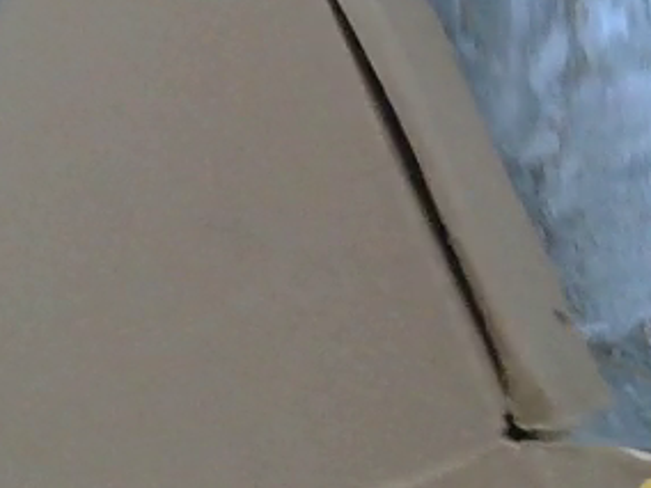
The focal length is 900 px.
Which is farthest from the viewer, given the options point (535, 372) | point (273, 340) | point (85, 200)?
point (85, 200)

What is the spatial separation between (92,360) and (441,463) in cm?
9.8

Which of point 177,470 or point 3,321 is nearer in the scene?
point 177,470

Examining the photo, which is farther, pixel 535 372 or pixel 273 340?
pixel 273 340

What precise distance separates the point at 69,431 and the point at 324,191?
104 millimetres

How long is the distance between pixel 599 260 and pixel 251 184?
9.4 cm

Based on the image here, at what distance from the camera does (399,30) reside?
19.8 cm

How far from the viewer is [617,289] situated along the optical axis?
23.8 cm

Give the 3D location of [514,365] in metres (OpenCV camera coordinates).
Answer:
(0.040, 0.026, 0.194)

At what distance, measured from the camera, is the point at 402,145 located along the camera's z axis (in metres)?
0.20

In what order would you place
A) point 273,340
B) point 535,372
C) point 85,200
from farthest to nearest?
point 85,200, point 273,340, point 535,372

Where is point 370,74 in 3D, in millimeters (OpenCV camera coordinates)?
(9, -36, 187)

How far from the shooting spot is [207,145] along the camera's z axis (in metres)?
0.22

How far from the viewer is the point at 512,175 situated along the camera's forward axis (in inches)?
9.57

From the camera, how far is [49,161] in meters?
0.24

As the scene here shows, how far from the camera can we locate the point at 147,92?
0.23m

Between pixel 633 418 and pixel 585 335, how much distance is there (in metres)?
0.02

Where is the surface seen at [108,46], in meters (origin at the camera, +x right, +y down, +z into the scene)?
(-0.058, -0.053, 0.233)

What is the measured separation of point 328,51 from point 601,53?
0.254 feet

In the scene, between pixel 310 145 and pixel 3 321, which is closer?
pixel 310 145

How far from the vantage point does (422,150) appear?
0.19 m

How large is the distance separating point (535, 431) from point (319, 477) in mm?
52

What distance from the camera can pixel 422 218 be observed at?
0.645ft
